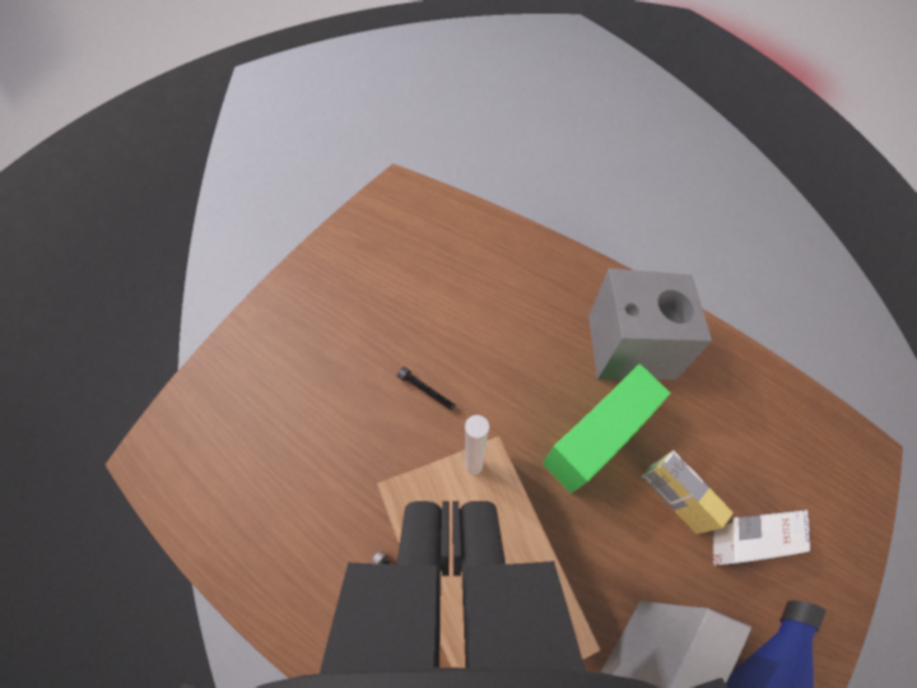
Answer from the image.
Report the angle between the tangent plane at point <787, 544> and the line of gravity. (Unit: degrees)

90°

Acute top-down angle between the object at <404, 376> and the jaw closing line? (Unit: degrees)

37°

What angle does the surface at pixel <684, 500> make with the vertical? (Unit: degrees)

0°

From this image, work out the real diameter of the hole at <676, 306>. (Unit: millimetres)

27 mm

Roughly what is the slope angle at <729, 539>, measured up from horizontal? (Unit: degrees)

88°

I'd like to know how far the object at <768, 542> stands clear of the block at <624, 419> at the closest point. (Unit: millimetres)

88 mm

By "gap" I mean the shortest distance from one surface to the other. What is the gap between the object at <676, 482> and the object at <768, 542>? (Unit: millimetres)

6 mm

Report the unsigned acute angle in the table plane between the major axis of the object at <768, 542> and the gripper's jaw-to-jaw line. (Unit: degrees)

7°

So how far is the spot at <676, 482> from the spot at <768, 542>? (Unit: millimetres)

83 mm

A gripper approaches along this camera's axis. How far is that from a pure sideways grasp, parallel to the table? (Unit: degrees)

60°

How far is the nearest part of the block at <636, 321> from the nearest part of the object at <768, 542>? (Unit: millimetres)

109 mm

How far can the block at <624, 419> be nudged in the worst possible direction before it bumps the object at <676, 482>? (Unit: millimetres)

26 mm

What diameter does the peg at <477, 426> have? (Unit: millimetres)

9 mm

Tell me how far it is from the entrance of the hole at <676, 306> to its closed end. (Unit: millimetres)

18 mm

